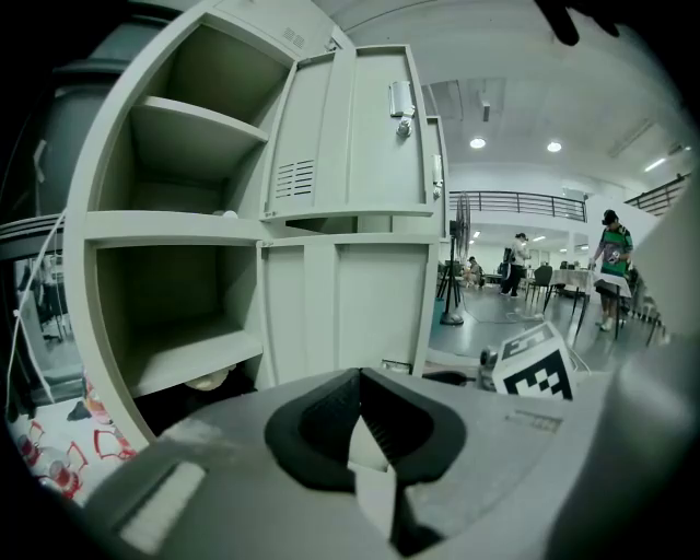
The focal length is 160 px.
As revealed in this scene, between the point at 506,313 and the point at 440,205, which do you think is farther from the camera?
the point at 506,313

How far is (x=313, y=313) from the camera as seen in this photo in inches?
8.88

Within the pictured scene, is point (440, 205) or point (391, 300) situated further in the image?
point (440, 205)

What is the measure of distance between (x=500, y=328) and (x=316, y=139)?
2.100 m

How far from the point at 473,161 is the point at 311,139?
21.867 ft

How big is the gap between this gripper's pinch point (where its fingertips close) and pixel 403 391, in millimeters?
40

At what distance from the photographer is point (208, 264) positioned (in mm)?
441

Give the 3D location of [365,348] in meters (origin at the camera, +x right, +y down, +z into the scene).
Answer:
(0.014, 0.084, 0.209)

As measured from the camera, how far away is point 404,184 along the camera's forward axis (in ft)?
0.642

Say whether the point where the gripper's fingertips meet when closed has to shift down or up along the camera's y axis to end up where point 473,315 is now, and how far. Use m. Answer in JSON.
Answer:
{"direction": "down", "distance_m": 0.338}

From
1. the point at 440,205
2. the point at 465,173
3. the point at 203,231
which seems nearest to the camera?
the point at 203,231

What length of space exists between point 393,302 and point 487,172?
672.1cm

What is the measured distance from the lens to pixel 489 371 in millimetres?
138

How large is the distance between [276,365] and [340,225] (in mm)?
436

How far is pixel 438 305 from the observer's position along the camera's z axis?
136.8 centimetres

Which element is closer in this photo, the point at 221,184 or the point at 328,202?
the point at 328,202

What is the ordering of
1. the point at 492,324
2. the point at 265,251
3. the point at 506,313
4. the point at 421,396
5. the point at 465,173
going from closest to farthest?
1. the point at 421,396
2. the point at 265,251
3. the point at 492,324
4. the point at 506,313
5. the point at 465,173

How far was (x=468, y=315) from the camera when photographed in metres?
1.848

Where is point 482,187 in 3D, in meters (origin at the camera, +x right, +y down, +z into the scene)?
(4.123, -3.148, 4.094)

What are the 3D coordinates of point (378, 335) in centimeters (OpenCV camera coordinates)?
(3.0, 6.3, 20.1)

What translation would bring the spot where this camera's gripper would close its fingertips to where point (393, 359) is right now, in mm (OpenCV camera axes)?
(40, 41, 87)

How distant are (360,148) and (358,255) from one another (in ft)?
0.541

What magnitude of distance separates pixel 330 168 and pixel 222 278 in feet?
1.468

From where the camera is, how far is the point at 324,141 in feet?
0.669

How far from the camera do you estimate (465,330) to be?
139.6cm

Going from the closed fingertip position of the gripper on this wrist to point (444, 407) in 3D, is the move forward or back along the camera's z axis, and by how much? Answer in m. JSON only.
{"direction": "back", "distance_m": 0.055}

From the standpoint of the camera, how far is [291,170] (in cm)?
22.7
